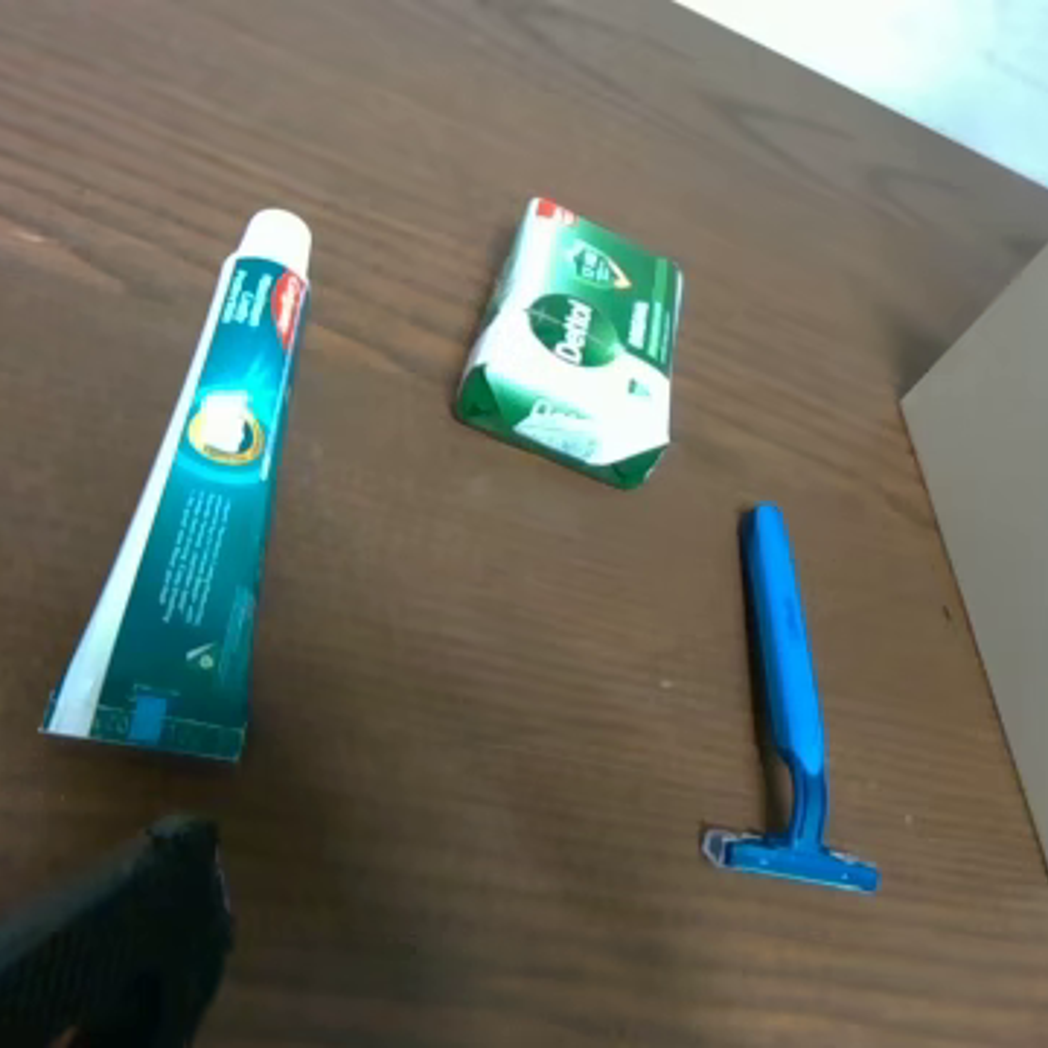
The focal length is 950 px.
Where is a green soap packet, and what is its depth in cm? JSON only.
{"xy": [563, 391], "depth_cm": 25.3}
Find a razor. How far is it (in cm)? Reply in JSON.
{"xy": [787, 854], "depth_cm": 21.7}
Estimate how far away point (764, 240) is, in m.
0.41
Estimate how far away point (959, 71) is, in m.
0.57
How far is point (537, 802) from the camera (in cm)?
20.9
